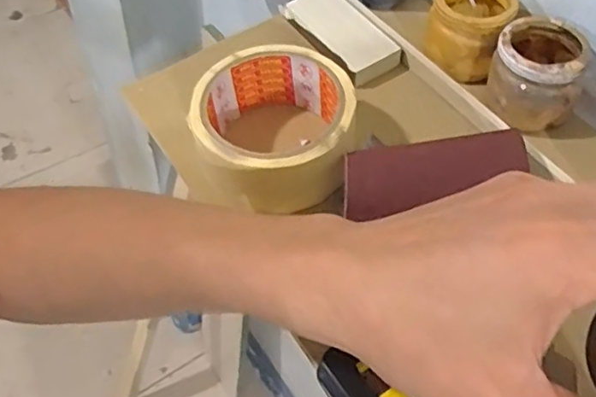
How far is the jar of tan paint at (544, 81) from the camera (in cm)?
38.2
